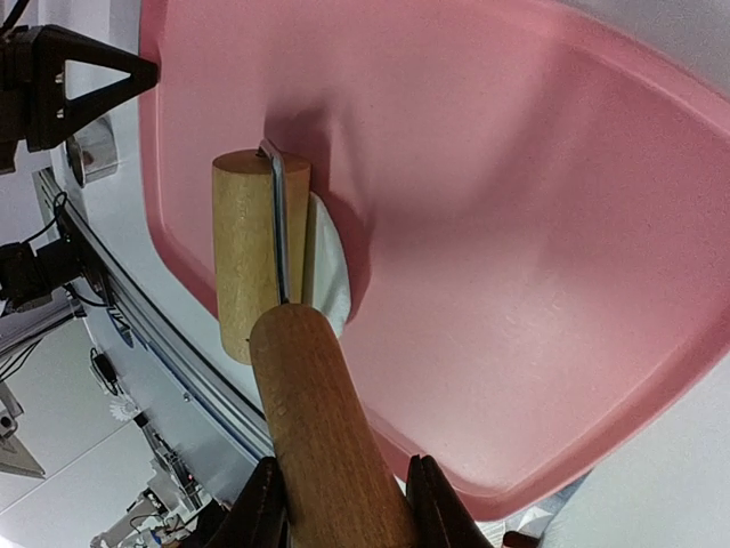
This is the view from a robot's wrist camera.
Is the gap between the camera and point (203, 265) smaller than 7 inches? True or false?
false
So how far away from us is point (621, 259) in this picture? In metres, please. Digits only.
0.099
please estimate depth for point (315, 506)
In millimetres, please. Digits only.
74
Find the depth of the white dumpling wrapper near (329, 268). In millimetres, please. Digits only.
162
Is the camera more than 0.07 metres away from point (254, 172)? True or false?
true
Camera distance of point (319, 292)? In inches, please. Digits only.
6.7
